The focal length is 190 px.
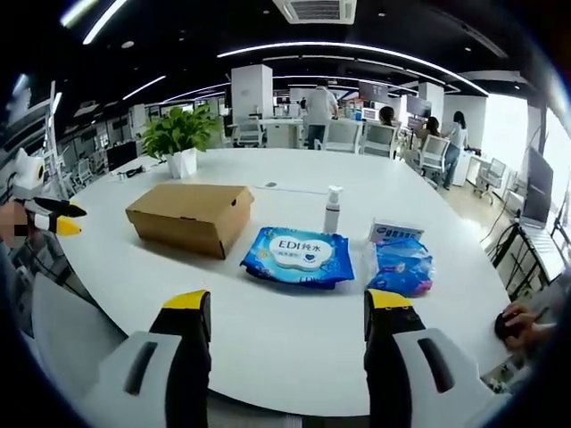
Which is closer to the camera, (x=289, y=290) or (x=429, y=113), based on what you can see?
(x=289, y=290)

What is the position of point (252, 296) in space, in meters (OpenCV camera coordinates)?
(-0.055, 0.140, 0.282)

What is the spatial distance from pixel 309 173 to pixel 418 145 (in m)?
2.532

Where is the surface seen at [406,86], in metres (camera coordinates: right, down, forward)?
(4.059, -4.225, 4.373)

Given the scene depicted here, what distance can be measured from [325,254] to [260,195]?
0.338m

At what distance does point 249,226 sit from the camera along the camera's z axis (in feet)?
1.487

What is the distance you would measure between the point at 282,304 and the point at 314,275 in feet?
0.228

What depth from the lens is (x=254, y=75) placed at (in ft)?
14.494

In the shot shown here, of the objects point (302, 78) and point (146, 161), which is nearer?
point (146, 161)

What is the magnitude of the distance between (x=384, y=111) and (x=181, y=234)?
2521mm

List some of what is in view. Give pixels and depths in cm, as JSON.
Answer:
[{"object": "smaller blue pack", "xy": [400, 266], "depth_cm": 26.1}, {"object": "small spray bottle", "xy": [332, 210], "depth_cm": 35.4}]

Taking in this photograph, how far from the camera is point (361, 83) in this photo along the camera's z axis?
237.7 cm

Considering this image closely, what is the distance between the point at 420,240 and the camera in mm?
380

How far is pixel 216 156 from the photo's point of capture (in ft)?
3.531

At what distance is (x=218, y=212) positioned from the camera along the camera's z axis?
332mm

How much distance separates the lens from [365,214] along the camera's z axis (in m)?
0.488

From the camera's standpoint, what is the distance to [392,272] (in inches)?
10.33

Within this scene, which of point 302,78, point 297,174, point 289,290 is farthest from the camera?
point 302,78
